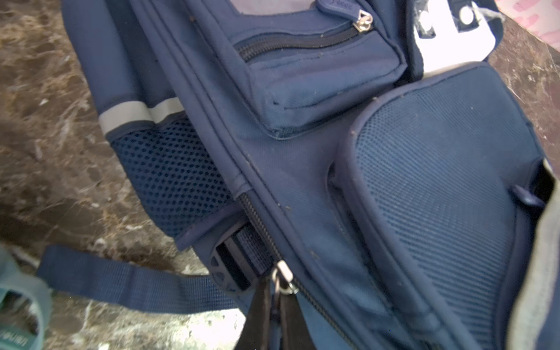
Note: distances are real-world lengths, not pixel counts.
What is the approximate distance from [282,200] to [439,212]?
0.07m

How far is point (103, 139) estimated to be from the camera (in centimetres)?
14.8

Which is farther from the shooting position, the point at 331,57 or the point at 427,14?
the point at 427,14

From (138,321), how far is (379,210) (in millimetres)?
181

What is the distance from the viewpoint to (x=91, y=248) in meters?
0.14

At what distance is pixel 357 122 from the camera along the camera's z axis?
92 millimetres

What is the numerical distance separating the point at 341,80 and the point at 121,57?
0.397 feet

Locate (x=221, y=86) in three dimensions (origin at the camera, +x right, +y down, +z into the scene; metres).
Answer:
(-0.025, -0.040, 0.094)

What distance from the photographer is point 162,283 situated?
0.481ft

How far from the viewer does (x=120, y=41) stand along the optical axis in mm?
106

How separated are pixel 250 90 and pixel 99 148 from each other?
133mm

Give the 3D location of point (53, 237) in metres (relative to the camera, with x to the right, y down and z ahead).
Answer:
(-0.150, 0.040, 0.134)

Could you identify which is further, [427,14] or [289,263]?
[427,14]

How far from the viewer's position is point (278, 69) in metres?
0.10

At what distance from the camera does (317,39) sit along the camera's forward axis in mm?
118

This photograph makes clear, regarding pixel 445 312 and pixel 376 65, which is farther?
pixel 376 65

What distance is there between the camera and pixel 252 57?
100 mm

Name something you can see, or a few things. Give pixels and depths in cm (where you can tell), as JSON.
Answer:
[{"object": "student bag", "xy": [302, 169], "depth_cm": 9.1}, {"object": "black strap buckle", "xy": [230, 266]}]
